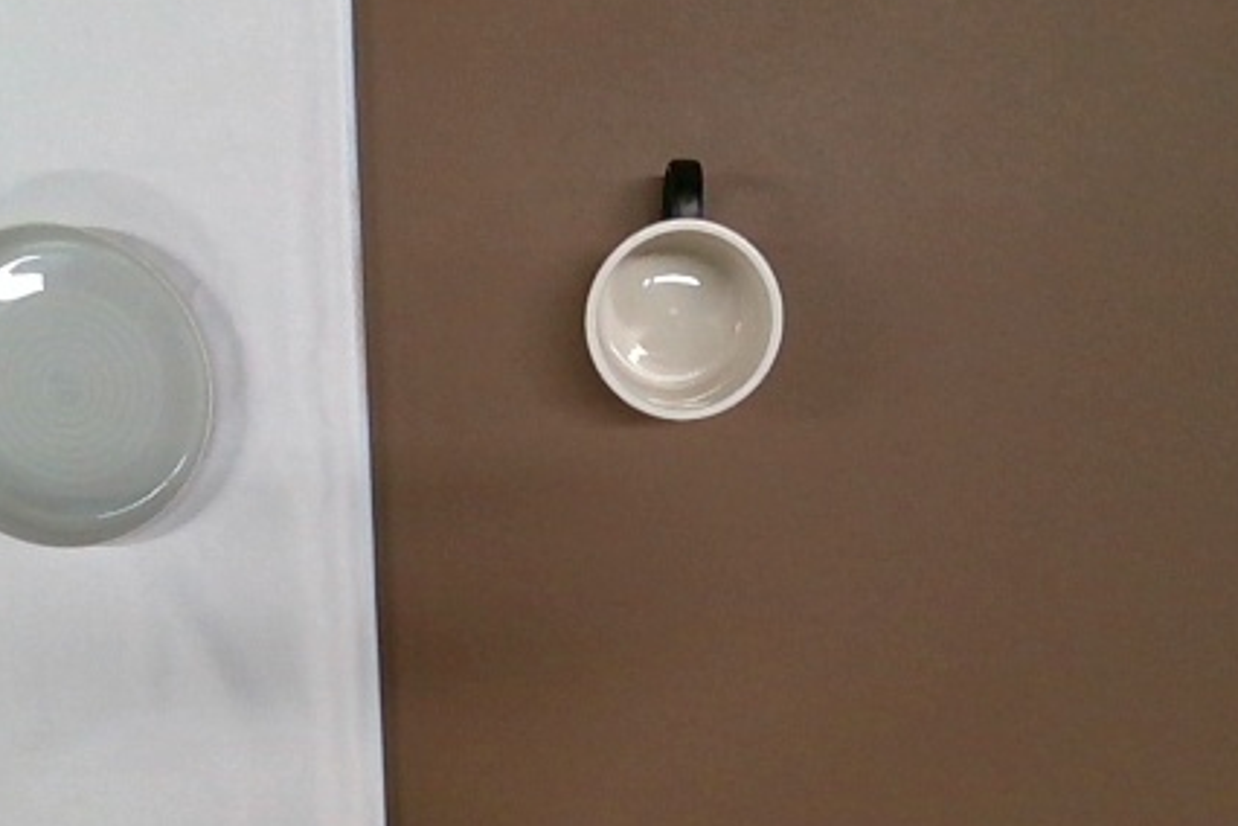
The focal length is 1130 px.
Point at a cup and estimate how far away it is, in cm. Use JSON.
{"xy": [684, 315], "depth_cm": 62.1}
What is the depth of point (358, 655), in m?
0.67
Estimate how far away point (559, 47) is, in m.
0.60
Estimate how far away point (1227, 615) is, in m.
0.64
